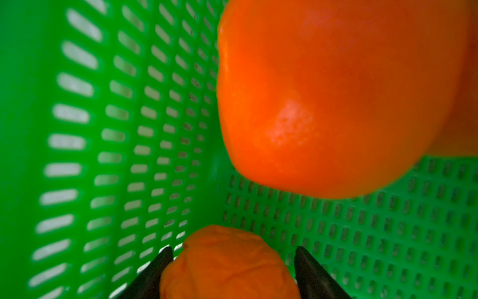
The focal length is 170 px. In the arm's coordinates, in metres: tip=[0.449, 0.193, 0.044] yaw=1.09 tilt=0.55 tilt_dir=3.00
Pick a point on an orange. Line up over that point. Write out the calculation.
Orange: at (226, 264)
Spot straight below the gripper: (232, 254)
Offset right in the image: about 0.001 m
Offset up in the image: about 0.004 m
Image right, in the arm's axes = (cos(yaw), sin(yaw)) = (cos(1.09), sin(1.09)) = (0.462, 0.887)
Image up, in the arm's axes = (-sin(yaw), cos(yaw)) = (-0.887, 0.462)
Move = offset right * image right + offset up * image up = 0.001 * (0.462, 0.887) + 0.004 * (-0.887, 0.462) = (-0.003, 0.003) m
New position = tip + move = (0.449, 0.193) + (-0.003, 0.003) = (0.446, 0.196) m
Distance to move = sqrt((-0.003)^2 + 0.003^2) = 0.004 m
Lined up already (within 0.02 m)? 0.004 < 0.02, so yes
